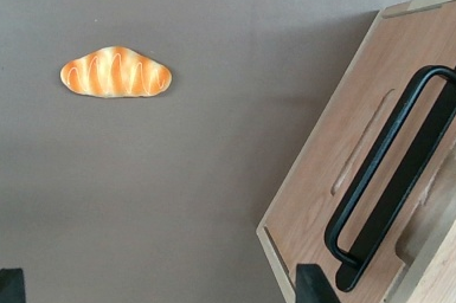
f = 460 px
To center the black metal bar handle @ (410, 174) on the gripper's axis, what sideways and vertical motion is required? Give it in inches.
right by 6.9; down by 1.1
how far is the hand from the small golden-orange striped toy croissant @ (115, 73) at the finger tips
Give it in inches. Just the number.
16.1
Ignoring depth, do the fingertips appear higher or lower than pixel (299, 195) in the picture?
lower
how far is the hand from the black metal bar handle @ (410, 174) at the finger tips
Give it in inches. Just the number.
9.7
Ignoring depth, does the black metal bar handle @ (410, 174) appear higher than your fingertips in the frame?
yes
